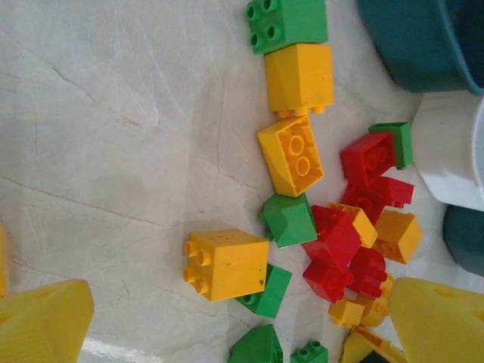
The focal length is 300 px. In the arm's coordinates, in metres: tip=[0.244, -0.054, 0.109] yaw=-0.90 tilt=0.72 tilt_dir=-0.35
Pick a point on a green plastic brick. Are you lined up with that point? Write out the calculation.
Green plastic brick: pixel (280, 23)
Where the gripper would land if it went straight down: (140, 232)
Error right in the picture ≈ 0.074 m
Error up in the picture ≈ 0.120 m
Picture right, in the arm's axes = (cos(yaw), sin(yaw)) = (cos(-0.90), sin(-0.90)) = (0.622, -0.783)
Picture up, in the arm's axes = (-sin(yaw), cos(yaw)) = (0.783, 0.622)
Move = error right · picture right + error up · picture up = 0.074 · (0.622, -0.783) + 0.120 · (0.783, 0.622) = (0.140, 0.017) m
New position = tip + move = (0.244, -0.054) + (0.140, 0.017) = (0.384, -0.037) m
Length of the move = √(0.140² + 0.017²) = 0.141 m
Lined up (within 0.02 m)? 0.141 ≥ 0.02, so no
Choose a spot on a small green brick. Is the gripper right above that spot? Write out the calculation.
Small green brick: pixel (311, 349)
Where the gripper would land if it went straight down: (140, 232)
Error right in the picture ≈ 0.141 m
Error up in the picture ≈ -0.127 m
Picture right, in the arm's axes = (cos(yaw), sin(yaw)) = (cos(-0.90), sin(-0.90)) = (0.622, -0.783)
Picture up, in the arm's axes = (-sin(yaw), cos(yaw)) = (0.783, 0.622)
Move = error right · picture right + error up · picture up = 0.141 · (0.622, -0.783) + (-0.127) · (0.783, 0.622) = (-0.012, -0.189) m
New position = tip + move = (0.244, -0.054) + (-0.012, -0.189) = (0.232, -0.243) m
Length of the move = √((-0.012)² + (-0.189)²) = 0.189 m
Lined up (within 0.02 m)? 0.189 ≥ 0.02, so no
